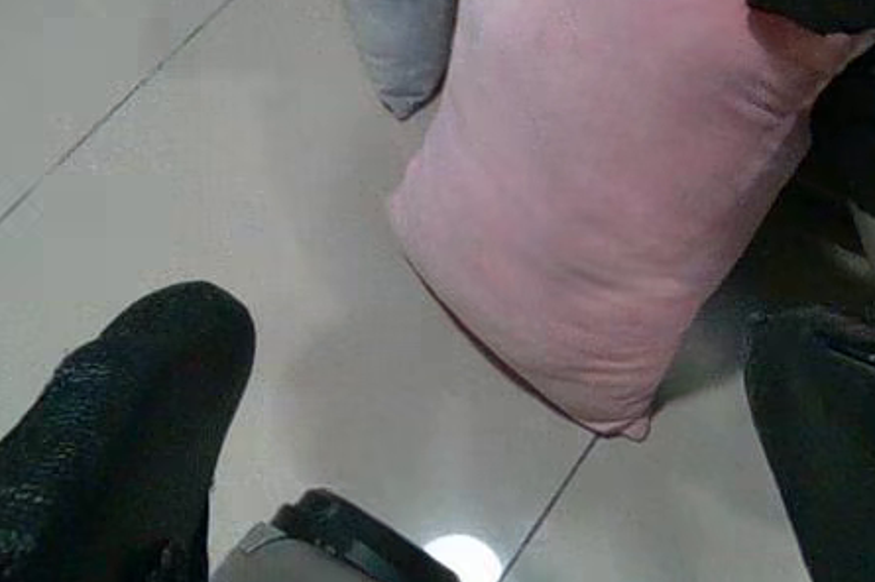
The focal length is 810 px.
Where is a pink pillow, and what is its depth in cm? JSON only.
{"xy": [620, 132], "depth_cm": 41.0}
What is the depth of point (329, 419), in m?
0.634
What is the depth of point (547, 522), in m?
0.583
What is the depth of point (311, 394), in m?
0.643
